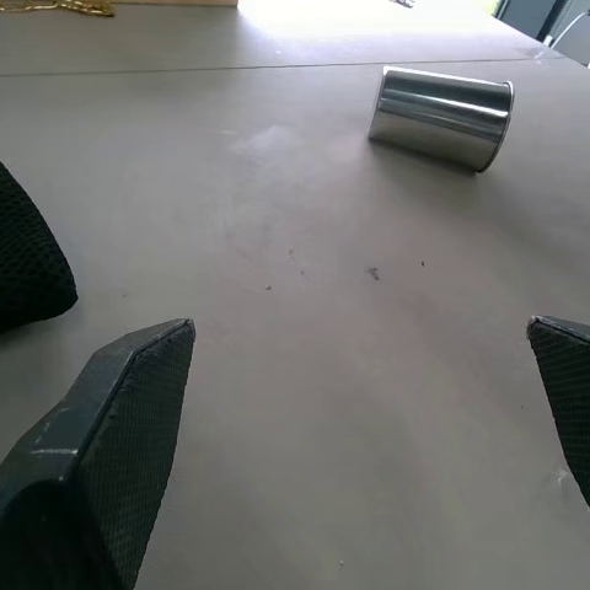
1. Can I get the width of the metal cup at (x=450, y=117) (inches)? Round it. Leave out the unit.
2
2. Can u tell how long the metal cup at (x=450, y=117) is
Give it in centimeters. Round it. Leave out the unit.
8
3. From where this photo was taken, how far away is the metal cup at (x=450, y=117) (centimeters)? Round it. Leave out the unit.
29
